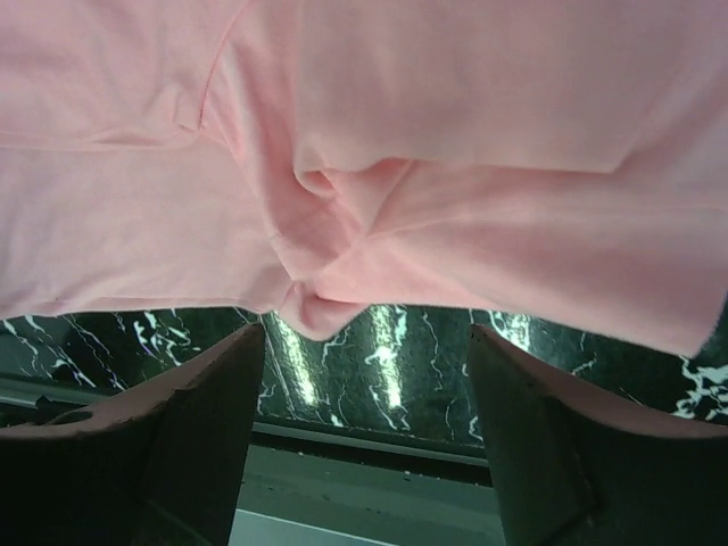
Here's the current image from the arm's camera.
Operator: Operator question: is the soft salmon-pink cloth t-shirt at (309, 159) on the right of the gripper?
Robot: Nope.
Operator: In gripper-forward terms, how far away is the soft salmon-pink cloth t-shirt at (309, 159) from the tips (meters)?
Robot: 0.06 m.
